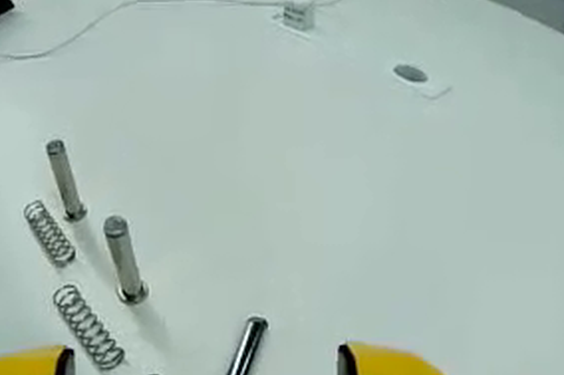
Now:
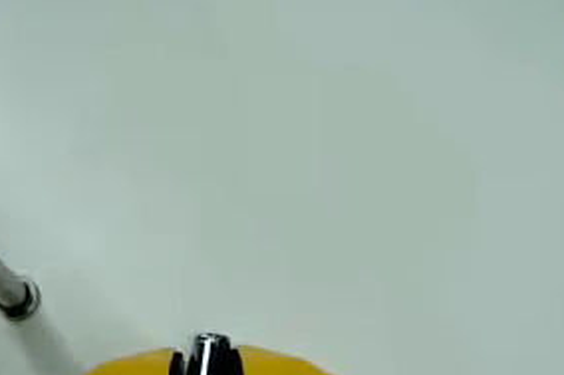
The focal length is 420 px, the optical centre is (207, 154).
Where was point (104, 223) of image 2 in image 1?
[195, 253]
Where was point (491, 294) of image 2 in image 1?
[439, 323]
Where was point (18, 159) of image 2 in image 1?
[136, 208]
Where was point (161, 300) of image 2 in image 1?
[228, 301]
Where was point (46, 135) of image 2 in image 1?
[156, 195]
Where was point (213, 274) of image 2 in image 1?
[261, 290]
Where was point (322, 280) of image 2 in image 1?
[327, 300]
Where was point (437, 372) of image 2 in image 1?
hidden
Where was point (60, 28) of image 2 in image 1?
[163, 120]
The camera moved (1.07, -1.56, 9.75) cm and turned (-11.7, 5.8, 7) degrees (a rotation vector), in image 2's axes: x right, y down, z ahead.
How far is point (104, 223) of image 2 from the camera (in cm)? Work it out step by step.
Match in image 1: (195, 253)
Lens distortion: small
Corrected for the turn = (195, 253) rotated by (11.7, -5.8, -7) degrees = (160, 169)
Disparity in x = 160 − 104 = 56 px
Pixels from centre = 160 − 207 = -47 px
Depth = (focal length × move right − pixels from centre × move ahead) / disparity = (420 × 1.07 − (-47) × 9.75) / 56 = (449.4 − (-458.25)) / 56 = 907.65 / 56 = 16.2 cm
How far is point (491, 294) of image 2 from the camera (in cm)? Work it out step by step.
Match in image 1: (439, 323)
Lens distortion: too large to triangulate
Depth by eye ≈ 12.5 cm
